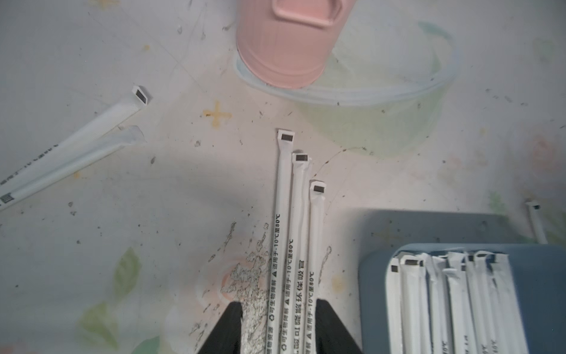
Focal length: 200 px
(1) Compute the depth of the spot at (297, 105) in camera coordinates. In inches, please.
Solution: 7.9 in or so.
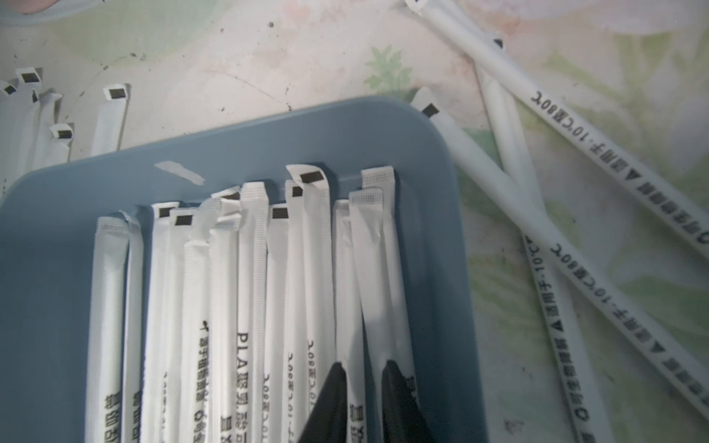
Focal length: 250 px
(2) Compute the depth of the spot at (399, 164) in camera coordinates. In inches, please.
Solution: 4.2 in or so.
